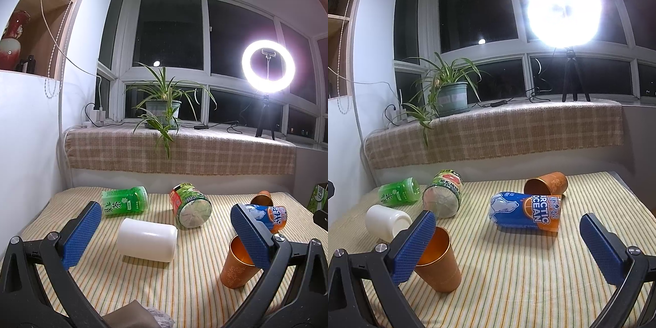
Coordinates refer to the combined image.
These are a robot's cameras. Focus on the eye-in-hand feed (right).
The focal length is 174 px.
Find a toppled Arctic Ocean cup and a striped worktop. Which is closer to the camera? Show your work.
Toppled Arctic Ocean cup: at (525, 213), depth: about 27.5 cm
Striped worktop: at (519, 274), depth: about 21.1 cm
Depths: 21.1 < 27.5
Answer: striped worktop
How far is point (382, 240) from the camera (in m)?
0.282
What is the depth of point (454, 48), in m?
1.068
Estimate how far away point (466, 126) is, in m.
0.483
